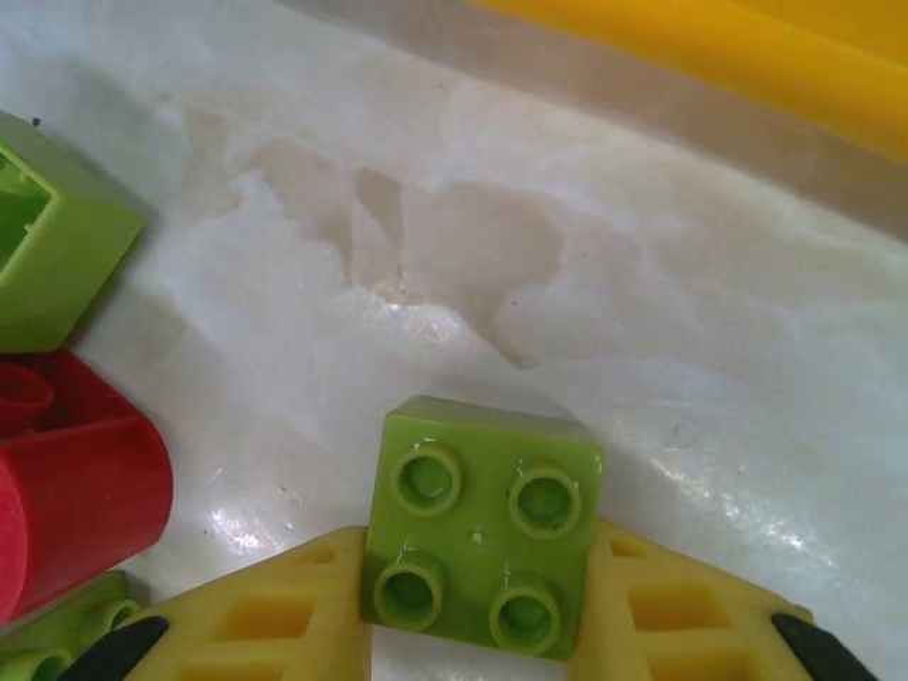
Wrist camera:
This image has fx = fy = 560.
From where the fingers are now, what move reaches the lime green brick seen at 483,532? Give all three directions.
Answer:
Right 0.3 centimetres, then up 1.4 centimetres, then back 0.9 centimetres.
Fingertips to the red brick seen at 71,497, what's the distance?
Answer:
6.1 centimetres.
